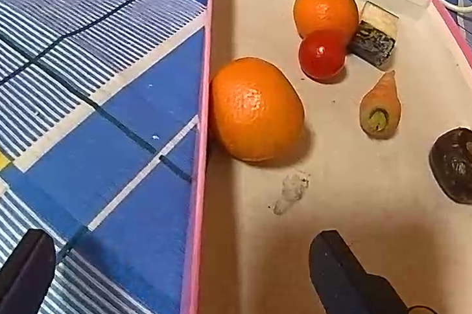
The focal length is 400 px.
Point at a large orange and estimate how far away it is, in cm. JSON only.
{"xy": [254, 105], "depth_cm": 14.0}
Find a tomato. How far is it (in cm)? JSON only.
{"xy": [322, 50], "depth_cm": 19.1}
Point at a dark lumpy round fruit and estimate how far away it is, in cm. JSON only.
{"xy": [463, 164], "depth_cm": 16.0}
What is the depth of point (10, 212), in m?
0.135
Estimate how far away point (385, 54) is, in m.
0.211
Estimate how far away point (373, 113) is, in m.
0.177
